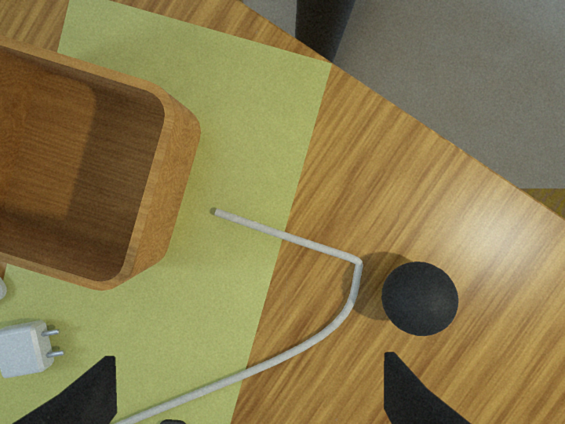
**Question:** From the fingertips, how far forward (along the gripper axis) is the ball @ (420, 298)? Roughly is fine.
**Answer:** 6 inches.

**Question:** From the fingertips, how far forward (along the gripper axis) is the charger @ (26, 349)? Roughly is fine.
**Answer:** 7 inches.

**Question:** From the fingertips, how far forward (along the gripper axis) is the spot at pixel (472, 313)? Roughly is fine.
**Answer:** 8 inches.

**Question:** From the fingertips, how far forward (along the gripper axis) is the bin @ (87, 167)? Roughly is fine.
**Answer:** 8 inches.

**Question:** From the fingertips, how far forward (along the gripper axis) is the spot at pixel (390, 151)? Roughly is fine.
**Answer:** 8 inches.

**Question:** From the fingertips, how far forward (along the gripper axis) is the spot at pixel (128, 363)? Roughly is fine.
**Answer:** 8 inches.

